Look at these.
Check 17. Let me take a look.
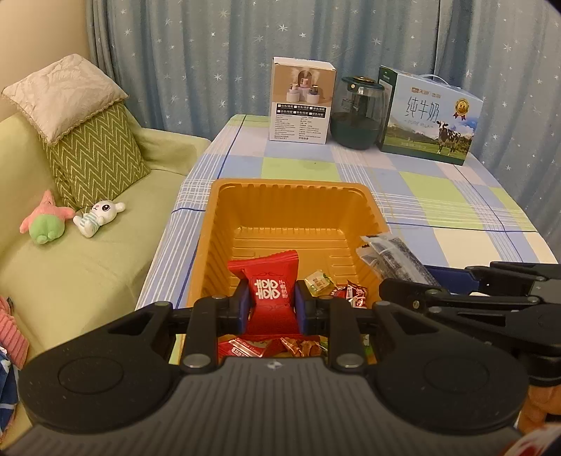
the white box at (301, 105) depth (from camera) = 0.53 m
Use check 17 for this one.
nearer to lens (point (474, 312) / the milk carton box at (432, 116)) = point (474, 312)
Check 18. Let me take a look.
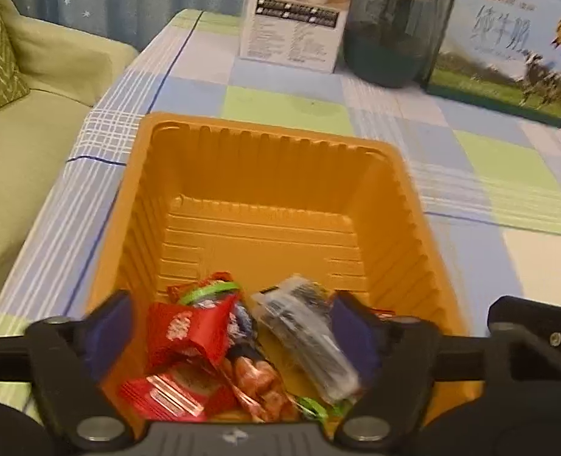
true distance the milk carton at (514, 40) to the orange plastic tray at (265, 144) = 0.46 m
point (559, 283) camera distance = 0.40 m
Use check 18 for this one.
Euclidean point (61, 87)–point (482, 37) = 0.97 m
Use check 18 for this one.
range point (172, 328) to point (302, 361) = 0.08 m
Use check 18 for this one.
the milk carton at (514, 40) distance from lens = 0.56 m
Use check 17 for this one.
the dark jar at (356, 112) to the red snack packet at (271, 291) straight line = 0.52 m
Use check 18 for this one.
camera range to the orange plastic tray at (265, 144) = 0.36 m
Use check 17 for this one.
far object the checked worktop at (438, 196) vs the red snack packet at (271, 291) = the checked worktop
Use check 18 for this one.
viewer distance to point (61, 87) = 1.03 m
